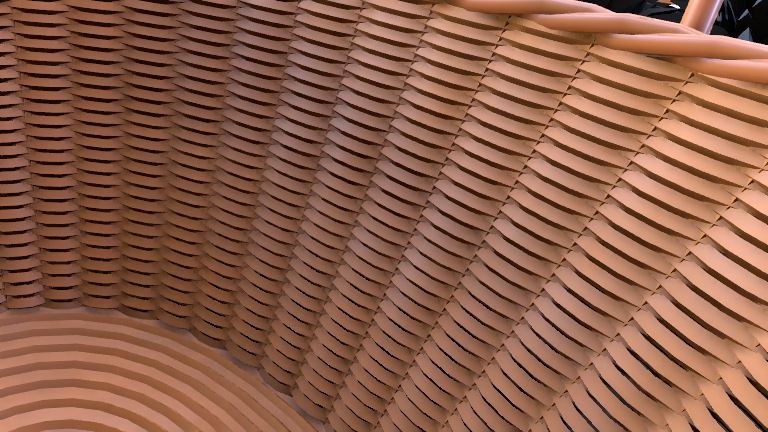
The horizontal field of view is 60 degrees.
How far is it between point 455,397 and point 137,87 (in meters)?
0.270

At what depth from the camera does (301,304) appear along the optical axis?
0.352m

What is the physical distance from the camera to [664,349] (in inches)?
8.72

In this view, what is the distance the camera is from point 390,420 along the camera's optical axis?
1.014ft

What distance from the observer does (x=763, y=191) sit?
0.213 m

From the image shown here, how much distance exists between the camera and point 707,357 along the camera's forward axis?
21.1 centimetres

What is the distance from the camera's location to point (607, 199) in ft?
0.838

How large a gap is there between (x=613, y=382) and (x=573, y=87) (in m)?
0.119

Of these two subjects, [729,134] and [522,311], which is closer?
[729,134]

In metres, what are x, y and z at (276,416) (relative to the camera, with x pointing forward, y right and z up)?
(0.338, -0.055, -0.102)

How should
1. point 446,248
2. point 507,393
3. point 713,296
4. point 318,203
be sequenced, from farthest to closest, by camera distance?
point 318,203
point 446,248
point 507,393
point 713,296

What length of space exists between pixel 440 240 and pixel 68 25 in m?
0.275

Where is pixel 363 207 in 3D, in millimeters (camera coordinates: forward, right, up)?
(339, -10, 4)

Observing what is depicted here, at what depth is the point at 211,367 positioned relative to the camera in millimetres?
366

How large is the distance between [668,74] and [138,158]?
0.982ft

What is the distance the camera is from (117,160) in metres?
0.407

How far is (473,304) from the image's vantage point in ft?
0.945

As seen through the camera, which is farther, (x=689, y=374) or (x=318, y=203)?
(x=318, y=203)

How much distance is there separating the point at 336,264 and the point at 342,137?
0.220ft

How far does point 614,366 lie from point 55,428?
0.254 metres

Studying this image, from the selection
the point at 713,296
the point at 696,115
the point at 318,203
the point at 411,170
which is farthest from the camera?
the point at 318,203

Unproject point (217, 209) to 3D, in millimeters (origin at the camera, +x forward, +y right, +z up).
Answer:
(390, -98, 4)

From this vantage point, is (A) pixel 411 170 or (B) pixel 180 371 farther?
(B) pixel 180 371
